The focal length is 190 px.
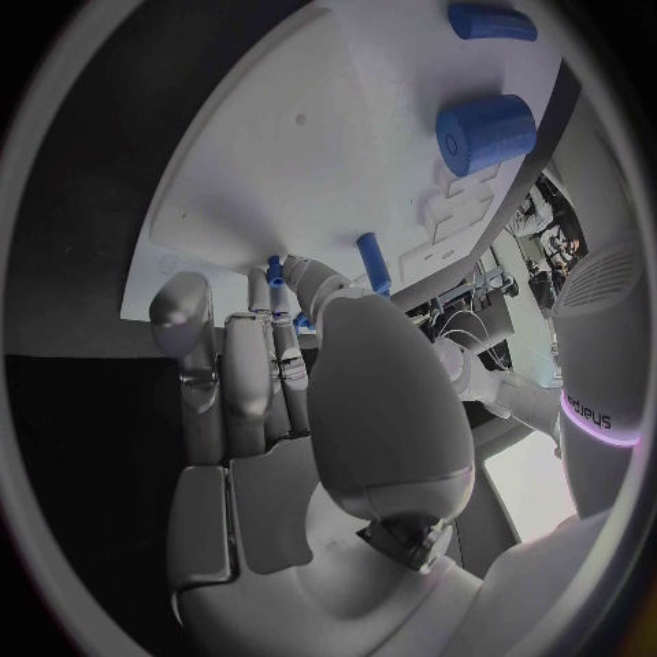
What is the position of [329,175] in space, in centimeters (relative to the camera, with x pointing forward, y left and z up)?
(7.6, -0.3, 5.8)

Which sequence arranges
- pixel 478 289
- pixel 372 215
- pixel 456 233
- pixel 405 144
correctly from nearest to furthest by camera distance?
pixel 405 144
pixel 372 215
pixel 456 233
pixel 478 289

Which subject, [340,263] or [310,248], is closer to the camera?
[310,248]

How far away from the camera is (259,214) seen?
0.265 feet

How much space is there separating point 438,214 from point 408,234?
1.80 inches

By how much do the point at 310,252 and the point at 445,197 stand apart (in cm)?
11.6

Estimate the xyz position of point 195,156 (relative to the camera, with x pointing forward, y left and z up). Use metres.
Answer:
(0.044, 0.045, 0.048)

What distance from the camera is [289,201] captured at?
3.21 inches

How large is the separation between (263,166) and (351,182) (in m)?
0.046

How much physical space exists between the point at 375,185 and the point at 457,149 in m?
0.049

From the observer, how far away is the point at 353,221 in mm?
113

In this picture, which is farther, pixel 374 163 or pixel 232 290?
pixel 232 290

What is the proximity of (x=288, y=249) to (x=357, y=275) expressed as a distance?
122 mm

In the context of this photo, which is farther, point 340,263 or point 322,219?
point 340,263

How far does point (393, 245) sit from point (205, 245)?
0.581ft

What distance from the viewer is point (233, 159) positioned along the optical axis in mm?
52

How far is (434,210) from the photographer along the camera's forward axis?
13.1 centimetres

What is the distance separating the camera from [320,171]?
0.073 meters

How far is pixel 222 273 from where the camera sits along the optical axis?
12.5 centimetres

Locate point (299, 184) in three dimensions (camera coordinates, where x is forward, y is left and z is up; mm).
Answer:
(75, 11, 53)

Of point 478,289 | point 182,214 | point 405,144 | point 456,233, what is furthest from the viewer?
point 478,289

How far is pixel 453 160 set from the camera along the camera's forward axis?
0.071 m

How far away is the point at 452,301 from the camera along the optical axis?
1377 mm
